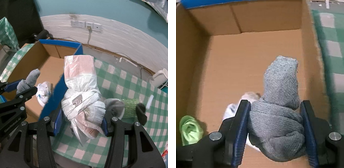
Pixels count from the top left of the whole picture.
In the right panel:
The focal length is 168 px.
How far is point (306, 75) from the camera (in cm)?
27.3
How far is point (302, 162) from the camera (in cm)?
21.9
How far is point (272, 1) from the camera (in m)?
0.267
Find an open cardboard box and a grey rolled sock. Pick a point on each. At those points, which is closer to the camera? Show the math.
Open cardboard box: pixel (209, 65), depth ~ 31.3 cm
Grey rolled sock: pixel (279, 109), depth ~ 10.1 cm
Depths: 10.1 < 31.3
Answer: grey rolled sock
